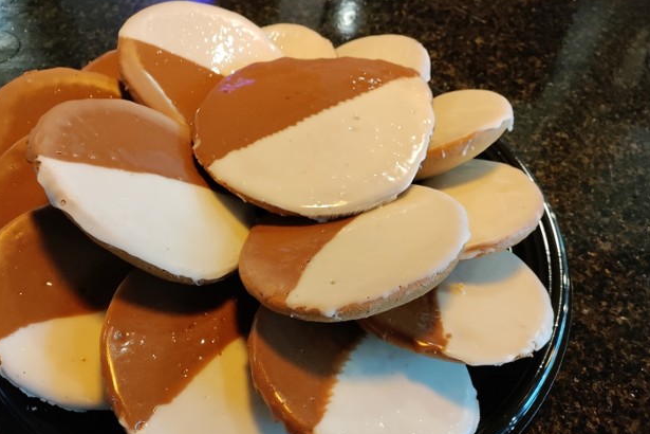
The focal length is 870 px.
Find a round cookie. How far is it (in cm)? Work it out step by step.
Position in the image: (316, 133)
Endpoints: (193, 140), (432, 125)
Apparent size = √((432 − 193)² + (140 − 125)²) = 239 px
Actual size ≈ 10.9 cm
Distance = focal length × actual size / apparent size = 870 × 10.9 / 239 = 39.7 cm
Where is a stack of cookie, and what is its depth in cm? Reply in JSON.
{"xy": [255, 251], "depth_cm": 37.2}
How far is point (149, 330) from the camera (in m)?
0.376
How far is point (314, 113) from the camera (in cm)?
40.2
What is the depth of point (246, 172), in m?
0.388
